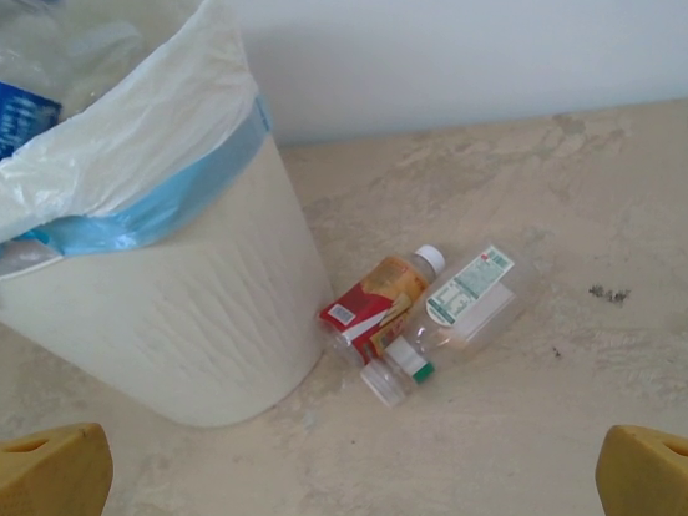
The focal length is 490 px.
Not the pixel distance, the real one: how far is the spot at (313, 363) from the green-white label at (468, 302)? about 15.6 centimeters
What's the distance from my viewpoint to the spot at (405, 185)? about 58.9 centimeters
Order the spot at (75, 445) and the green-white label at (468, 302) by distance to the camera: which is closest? the spot at (75, 445)
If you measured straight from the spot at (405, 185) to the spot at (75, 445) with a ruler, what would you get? about 53.3 centimeters
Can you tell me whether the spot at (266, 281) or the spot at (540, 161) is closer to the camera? the spot at (266, 281)
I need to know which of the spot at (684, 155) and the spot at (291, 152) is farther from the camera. the spot at (291, 152)
